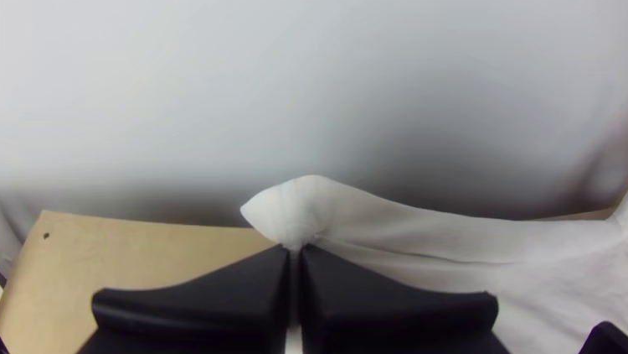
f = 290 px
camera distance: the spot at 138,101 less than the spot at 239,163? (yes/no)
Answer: Yes.
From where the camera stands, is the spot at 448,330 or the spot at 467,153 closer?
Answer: The spot at 448,330.
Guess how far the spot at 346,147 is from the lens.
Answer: 30.6 centimetres.
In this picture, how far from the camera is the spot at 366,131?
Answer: 29.6 centimetres.
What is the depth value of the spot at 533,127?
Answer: 31.3 centimetres.
